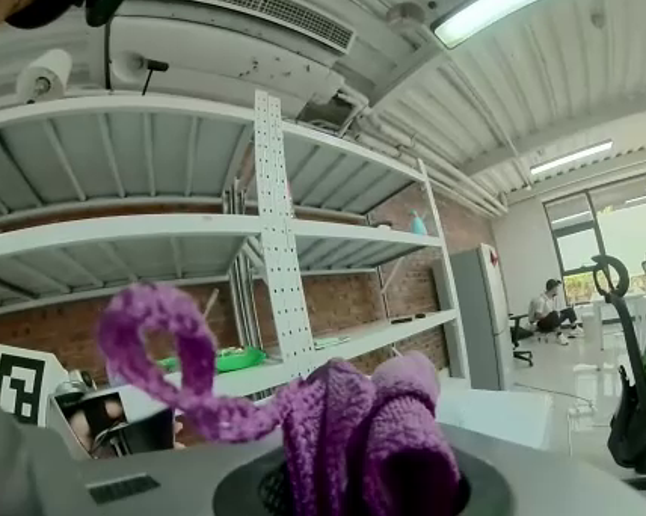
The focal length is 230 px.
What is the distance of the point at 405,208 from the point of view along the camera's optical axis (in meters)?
2.32

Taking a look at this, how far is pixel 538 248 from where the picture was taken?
3081mm

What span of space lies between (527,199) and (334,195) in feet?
13.71

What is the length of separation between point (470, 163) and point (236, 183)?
3.12 metres

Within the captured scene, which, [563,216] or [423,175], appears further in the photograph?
[563,216]

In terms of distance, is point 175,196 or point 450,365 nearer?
point 175,196

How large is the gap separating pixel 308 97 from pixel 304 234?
4.082 ft

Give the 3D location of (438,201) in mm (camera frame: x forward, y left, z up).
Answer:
(2804, -1497, 804)

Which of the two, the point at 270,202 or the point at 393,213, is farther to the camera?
the point at 393,213

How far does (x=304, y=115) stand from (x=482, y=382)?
2.76m

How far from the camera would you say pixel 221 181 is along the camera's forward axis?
113.7 cm

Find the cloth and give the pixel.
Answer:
(367, 471)

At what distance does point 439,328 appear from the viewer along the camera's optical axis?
2091 millimetres

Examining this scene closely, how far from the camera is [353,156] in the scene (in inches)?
41.48

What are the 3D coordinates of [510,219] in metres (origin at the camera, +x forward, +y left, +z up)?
(3.547, -3.544, 0.911)

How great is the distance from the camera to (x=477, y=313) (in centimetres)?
171.6

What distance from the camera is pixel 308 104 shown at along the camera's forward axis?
62.26 inches

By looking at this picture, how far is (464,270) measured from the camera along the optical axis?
6.088 ft
